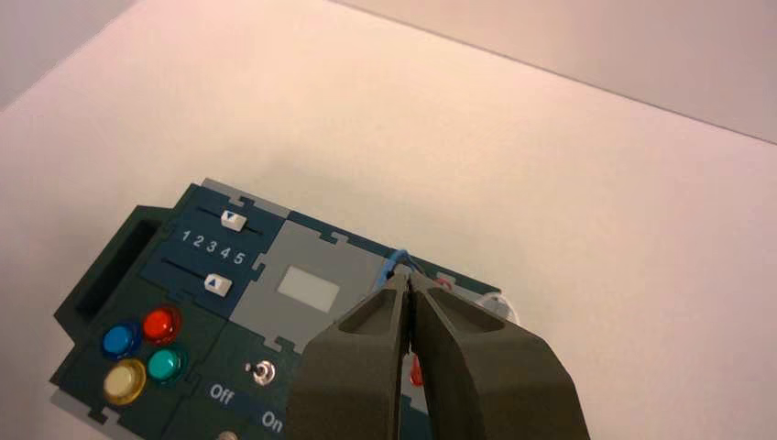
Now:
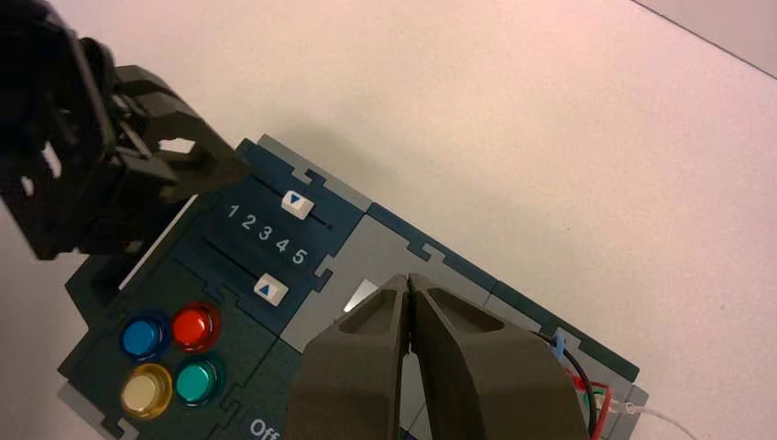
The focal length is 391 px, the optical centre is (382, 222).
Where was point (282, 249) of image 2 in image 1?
[226, 256]
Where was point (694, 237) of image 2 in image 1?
[556, 205]
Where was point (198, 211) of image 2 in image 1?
[159, 241]
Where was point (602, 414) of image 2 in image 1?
hidden
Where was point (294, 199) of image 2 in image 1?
[229, 215]
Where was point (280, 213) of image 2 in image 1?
[222, 230]
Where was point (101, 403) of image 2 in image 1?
[87, 399]
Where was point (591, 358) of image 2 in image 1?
[465, 289]
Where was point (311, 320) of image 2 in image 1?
[252, 302]
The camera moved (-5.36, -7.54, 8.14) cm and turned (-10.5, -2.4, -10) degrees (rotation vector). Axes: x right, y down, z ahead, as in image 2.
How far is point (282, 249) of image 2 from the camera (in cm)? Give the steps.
Match in image 1: (226, 256)
Lens distortion: small
With the camera's turn undone = (226, 256) rotated by (10.5, 2.4, 10) degrees = (246, 158)
Parallax in y = 158 - 249 = -91 px
Pixels from centre = 158 - 222 = -64 px
Depth = (focal length * move down - pixels from centre * move ahead) / parallax = (391 * (-7.54) - (-64) * 8.14) / (-91) = (-2948.14 - (-520.96)) / (-91) = -2427.18 / (-91) = 26.7 cm
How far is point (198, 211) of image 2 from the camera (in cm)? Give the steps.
Match in image 1: (159, 241)
Lens distortion: small
With the camera's turn undone = (159, 241) rotated by (10.5, 2.4, 10) degrees = (183, 132)
Parallax in y = 132 - 211 = -79 px
Pixels from centre = 132 - 222 = -90 px
Depth = (focal length * move down - pixels from centre * move ahead) / parallax = (391 * (-7.54) - (-90) * 8.14) / (-79) = (-2948.14 - (-732.6)) / (-79) = -2215.54 / (-79) = 28.0 cm
